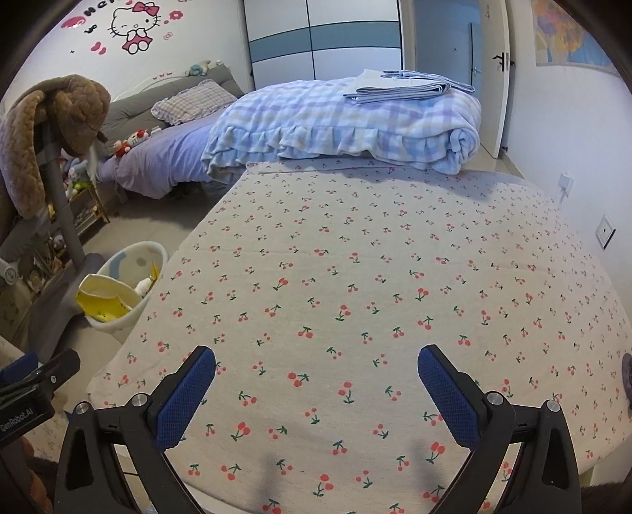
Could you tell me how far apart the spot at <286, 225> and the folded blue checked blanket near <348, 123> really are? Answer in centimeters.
I get 25.5 centimeters.
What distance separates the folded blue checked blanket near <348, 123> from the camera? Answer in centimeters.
About 40.1 centimeters.
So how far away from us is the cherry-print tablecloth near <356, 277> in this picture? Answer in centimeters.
26.3 centimeters, roughly.
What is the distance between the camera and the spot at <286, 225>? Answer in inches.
Looks like 13.4 inches.
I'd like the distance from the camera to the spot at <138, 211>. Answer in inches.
Looks like 46.7 inches.
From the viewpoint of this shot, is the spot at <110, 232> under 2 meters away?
Yes
